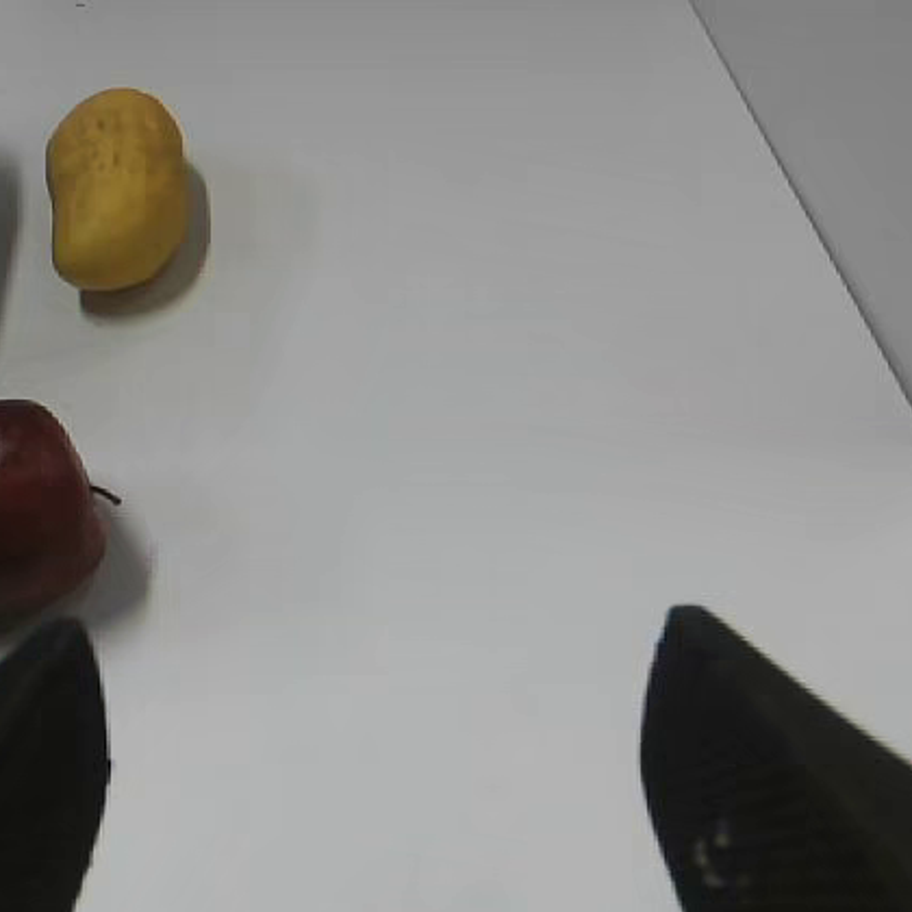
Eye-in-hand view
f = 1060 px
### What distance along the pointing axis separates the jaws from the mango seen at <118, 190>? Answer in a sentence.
Depth-wise, along the approach, the mango seen at <118, 190> lies in front of the fingers by 360mm.

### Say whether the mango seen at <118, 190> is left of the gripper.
yes

